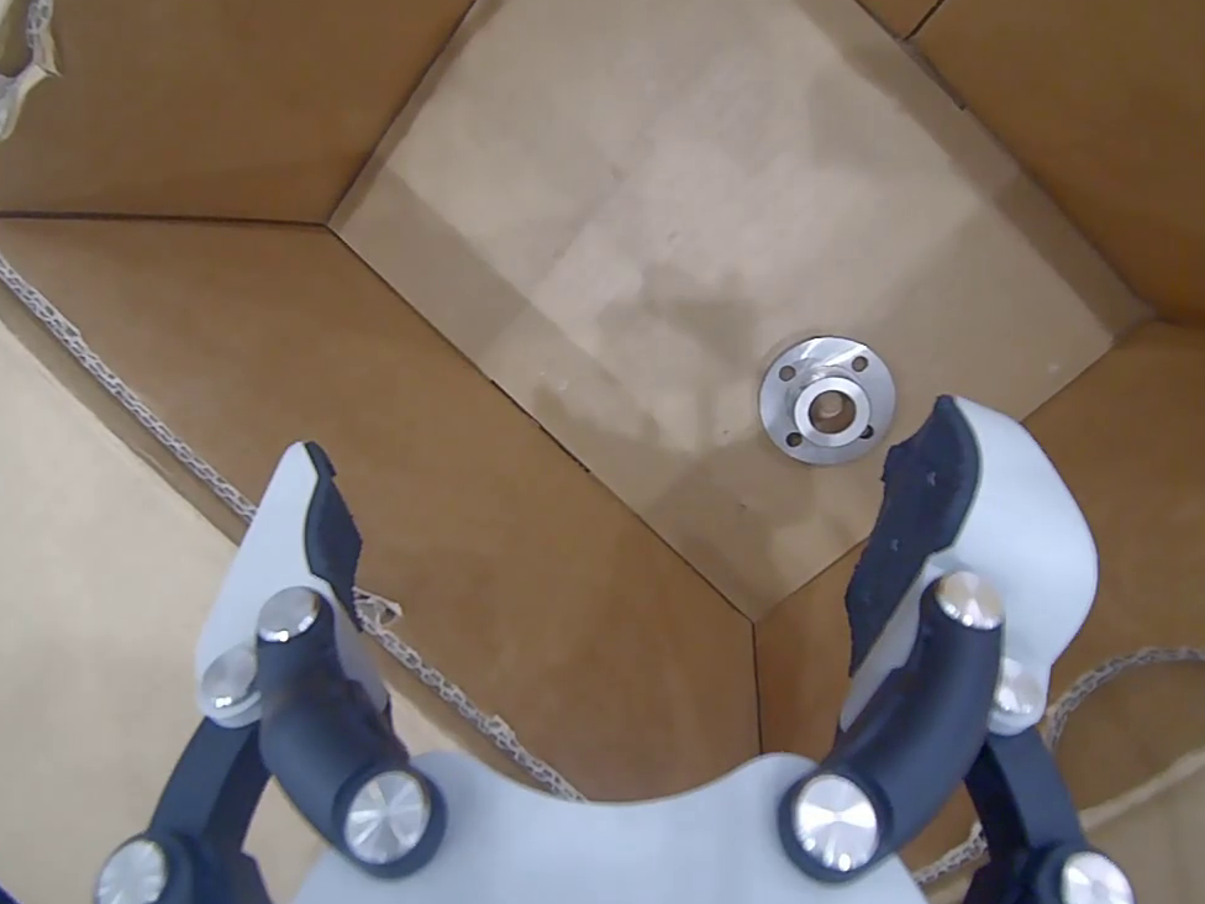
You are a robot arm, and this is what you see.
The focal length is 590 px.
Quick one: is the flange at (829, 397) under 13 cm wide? yep
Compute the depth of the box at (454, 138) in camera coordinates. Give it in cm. Somewhere near 25.6 cm.
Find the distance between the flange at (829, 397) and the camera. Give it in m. Around 0.254 m.
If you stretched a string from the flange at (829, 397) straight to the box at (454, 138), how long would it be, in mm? Close to 198 mm.
